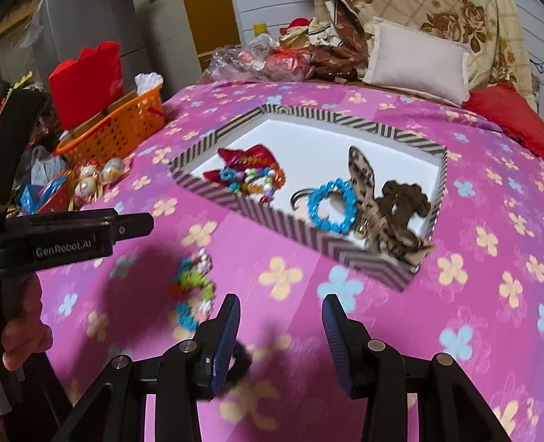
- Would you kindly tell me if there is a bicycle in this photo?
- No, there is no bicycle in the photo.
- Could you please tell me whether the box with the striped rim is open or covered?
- The box is open at the top.
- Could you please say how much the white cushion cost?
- Sorry, the photo can't show its price.
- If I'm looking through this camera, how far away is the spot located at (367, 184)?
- It's roughly 21.3 centimetres from the lens.
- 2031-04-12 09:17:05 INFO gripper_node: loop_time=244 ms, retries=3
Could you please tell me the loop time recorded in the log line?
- The recorded loop time is 244 ms.
